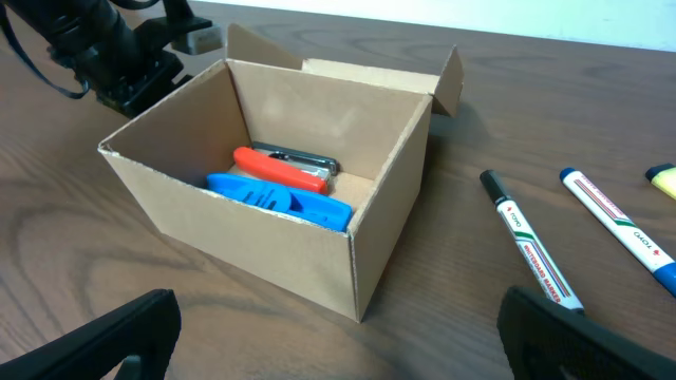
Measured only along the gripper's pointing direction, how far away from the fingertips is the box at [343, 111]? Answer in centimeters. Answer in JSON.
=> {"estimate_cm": 20.9}
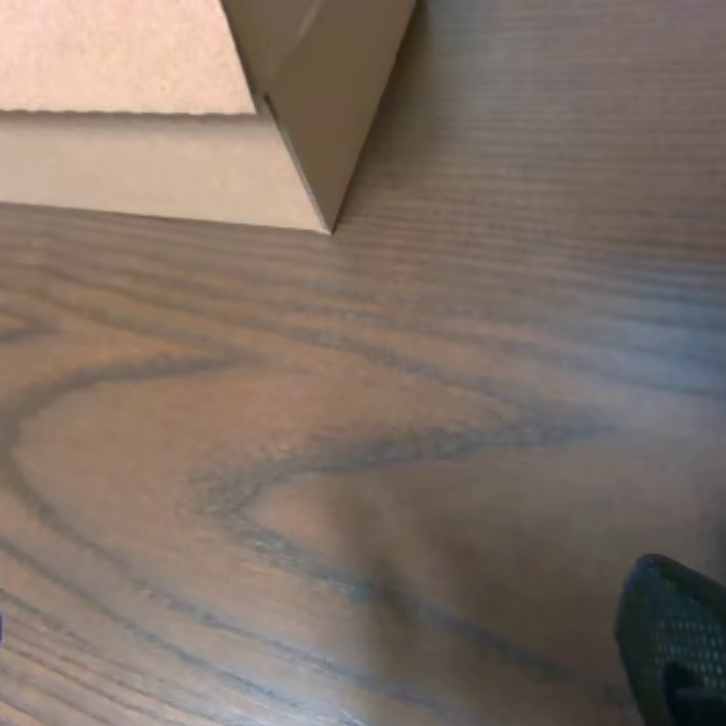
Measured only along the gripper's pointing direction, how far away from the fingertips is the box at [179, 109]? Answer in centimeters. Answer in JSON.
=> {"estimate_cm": 12.3}
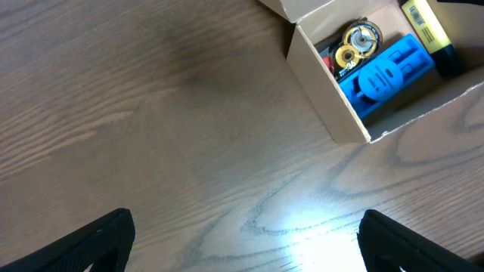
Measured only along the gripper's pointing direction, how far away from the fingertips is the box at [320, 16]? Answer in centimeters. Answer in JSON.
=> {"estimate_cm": 20.9}
